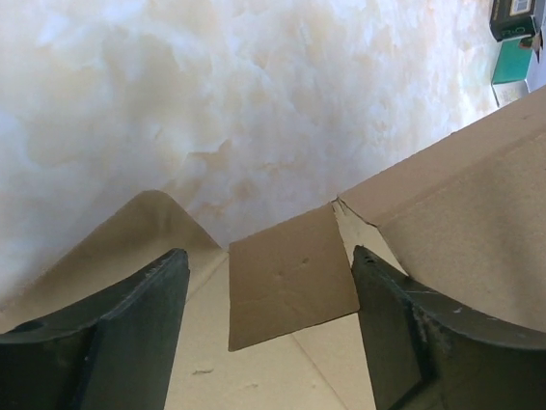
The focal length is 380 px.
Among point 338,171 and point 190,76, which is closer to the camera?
point 190,76

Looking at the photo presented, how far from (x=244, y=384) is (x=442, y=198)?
0.512ft

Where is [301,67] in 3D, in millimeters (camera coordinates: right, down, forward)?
(18, -89, 244)

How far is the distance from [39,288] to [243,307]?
80mm

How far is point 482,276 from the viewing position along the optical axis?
0.12 meters

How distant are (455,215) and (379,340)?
0.151 ft

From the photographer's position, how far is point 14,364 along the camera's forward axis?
0.162 ft

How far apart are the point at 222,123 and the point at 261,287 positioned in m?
0.10

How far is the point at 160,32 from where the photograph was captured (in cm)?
17.4

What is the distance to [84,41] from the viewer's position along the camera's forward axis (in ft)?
0.49

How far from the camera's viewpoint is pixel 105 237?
0.526 ft

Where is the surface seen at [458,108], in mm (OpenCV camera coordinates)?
(213, -111, 435)

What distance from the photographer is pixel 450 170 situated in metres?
0.12

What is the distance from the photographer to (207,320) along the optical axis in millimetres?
192

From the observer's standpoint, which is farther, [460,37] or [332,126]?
[460,37]

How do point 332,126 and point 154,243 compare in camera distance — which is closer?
point 154,243

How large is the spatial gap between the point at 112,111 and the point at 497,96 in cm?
53.4

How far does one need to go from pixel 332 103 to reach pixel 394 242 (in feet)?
0.56

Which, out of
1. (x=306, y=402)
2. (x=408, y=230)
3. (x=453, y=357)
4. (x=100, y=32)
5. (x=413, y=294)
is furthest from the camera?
(x=306, y=402)

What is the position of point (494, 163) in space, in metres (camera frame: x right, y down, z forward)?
(0.070, -0.013, 0.120)

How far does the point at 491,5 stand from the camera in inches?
19.61

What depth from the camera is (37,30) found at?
5.48 inches

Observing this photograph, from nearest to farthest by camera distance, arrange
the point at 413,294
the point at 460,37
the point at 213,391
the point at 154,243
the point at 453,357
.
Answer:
the point at 453,357 < the point at 413,294 < the point at 154,243 < the point at 213,391 < the point at 460,37
